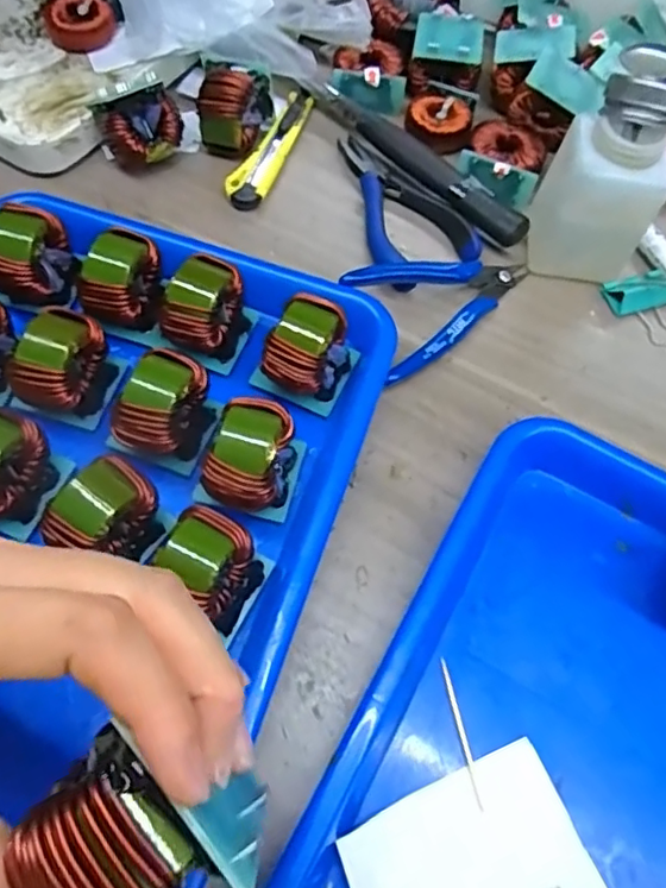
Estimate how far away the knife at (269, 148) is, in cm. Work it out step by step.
Edges: (314, 99), (231, 205)
Physical span parallel to the image plane ≈ 8.9 cm
Apparent span = sqrt((314 - 231)^2 + (205 - 99)^2) = 135 px
Focal length ≈ 680 px
Distance = focal length * physical span / apparent span = 680 * 8.9 / 135 = 44.8 cm
